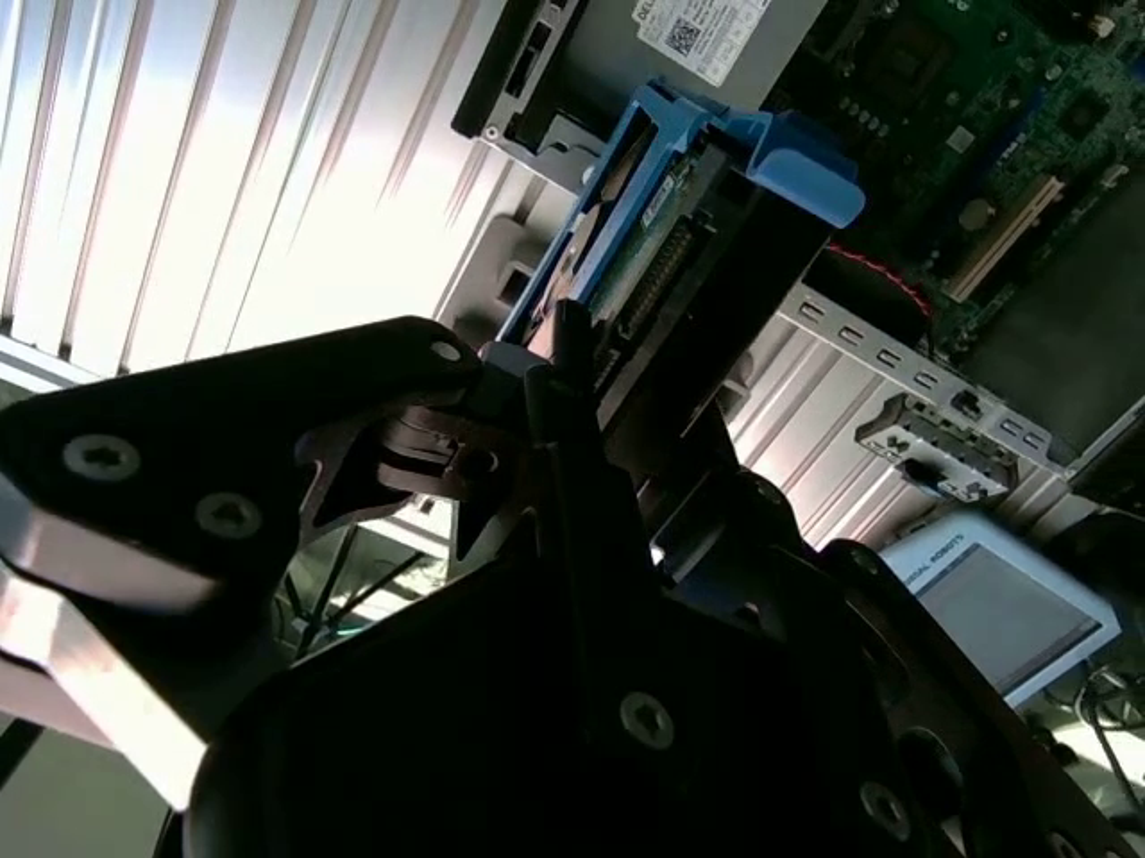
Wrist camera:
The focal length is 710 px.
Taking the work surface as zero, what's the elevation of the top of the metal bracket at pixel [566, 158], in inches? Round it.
Approx. 7 inches
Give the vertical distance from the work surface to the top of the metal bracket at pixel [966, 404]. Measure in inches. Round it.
Approx. 7 inches
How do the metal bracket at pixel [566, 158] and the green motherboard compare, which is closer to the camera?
The metal bracket
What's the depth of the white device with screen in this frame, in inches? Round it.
Approx. 23 inches
